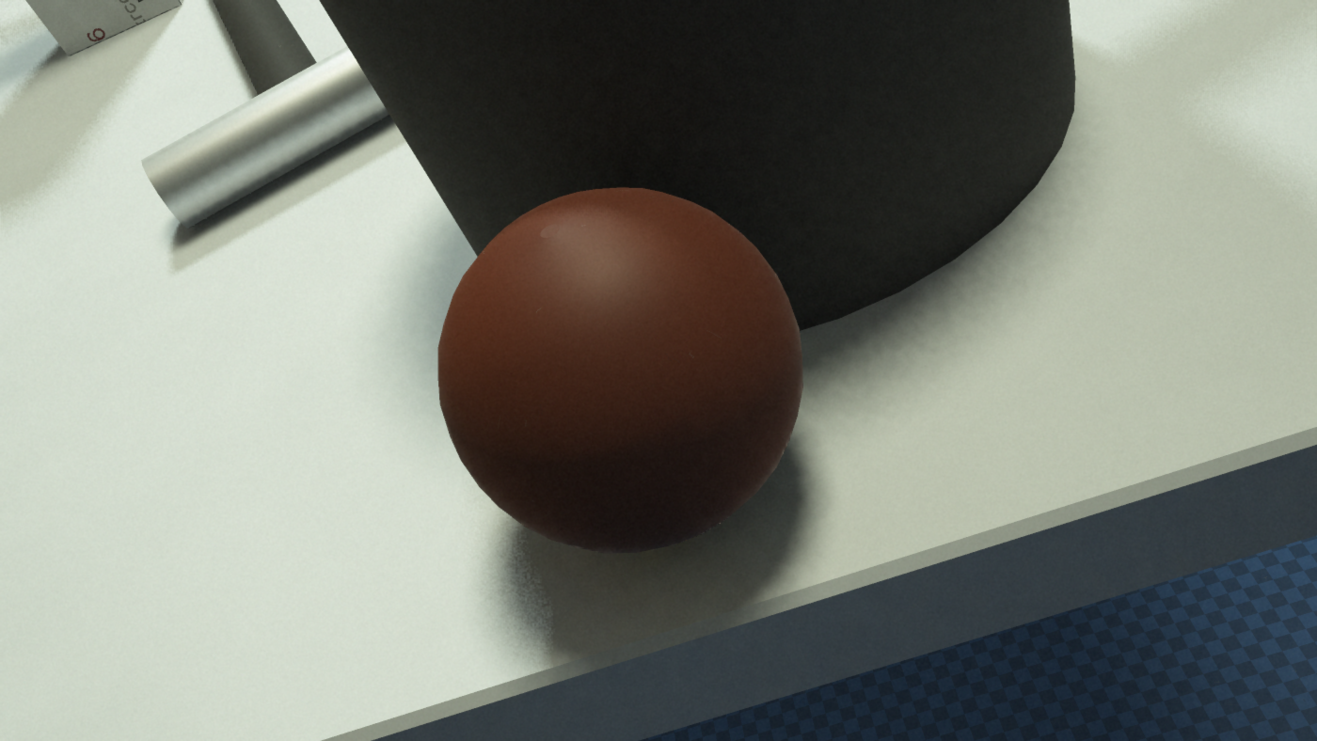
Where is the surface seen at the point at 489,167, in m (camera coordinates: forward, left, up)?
(0.240, 0.035, 0.042)

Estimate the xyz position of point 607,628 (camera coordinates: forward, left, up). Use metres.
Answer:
(0.214, 0.010, -0.048)

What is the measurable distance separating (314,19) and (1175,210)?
1.284 ft

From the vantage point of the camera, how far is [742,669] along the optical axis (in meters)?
0.215

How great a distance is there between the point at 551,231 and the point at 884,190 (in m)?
0.079

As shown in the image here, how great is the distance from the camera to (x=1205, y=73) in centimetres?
26.9

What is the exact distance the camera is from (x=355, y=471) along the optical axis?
0.892ft

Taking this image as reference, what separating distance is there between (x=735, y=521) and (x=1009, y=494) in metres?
0.051

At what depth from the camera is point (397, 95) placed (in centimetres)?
24.3

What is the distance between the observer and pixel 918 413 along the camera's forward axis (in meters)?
0.225

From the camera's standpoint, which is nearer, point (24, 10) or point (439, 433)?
point (439, 433)

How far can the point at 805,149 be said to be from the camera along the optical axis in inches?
8.75

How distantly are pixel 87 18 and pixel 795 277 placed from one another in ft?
1.621

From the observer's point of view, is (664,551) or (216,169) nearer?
(664,551)

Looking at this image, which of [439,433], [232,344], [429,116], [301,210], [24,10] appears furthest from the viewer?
[24,10]

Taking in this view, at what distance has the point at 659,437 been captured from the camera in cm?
18.1

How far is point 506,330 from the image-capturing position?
7.25 inches

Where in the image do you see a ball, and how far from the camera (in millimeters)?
(620,370), 178 millimeters
